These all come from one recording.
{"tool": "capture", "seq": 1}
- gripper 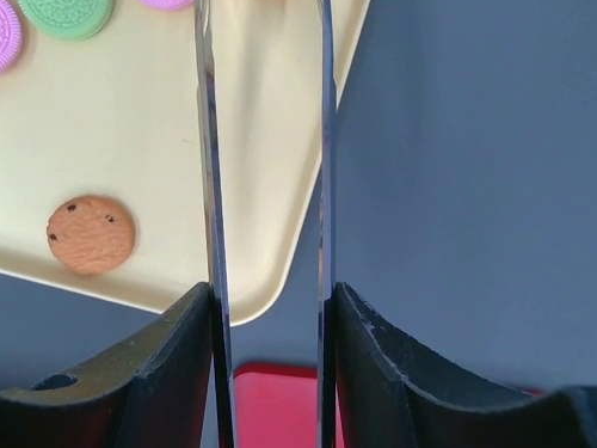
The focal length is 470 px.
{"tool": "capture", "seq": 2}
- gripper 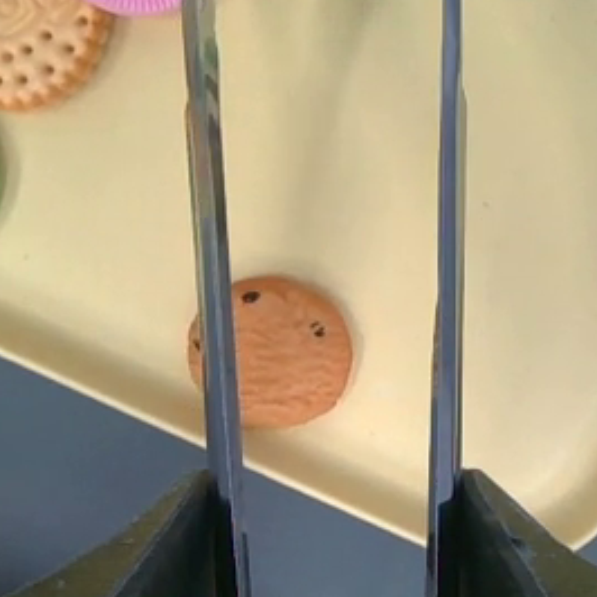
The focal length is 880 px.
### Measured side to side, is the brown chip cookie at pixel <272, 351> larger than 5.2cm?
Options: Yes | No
No

